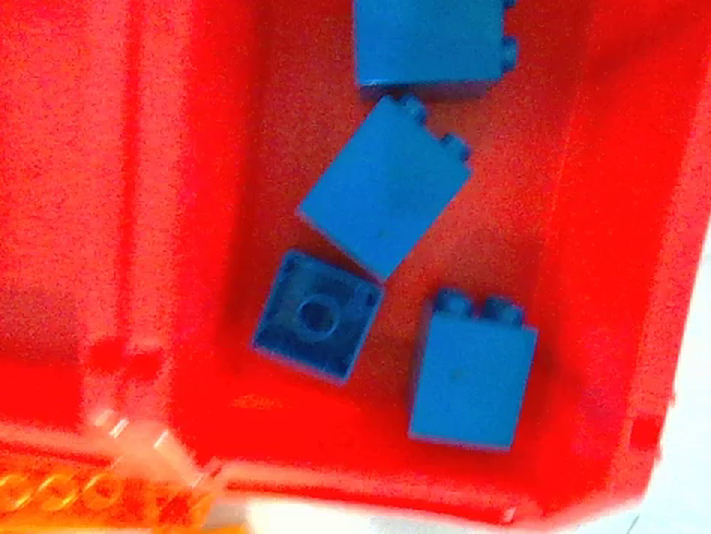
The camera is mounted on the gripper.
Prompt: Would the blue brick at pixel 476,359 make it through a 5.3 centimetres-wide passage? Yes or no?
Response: Yes

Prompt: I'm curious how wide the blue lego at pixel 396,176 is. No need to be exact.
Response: I'd put it at 4 centimetres.

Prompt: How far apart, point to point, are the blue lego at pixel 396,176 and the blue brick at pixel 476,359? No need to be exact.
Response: roughly 6 centimetres

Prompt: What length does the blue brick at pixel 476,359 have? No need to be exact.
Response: It's 5 centimetres long.

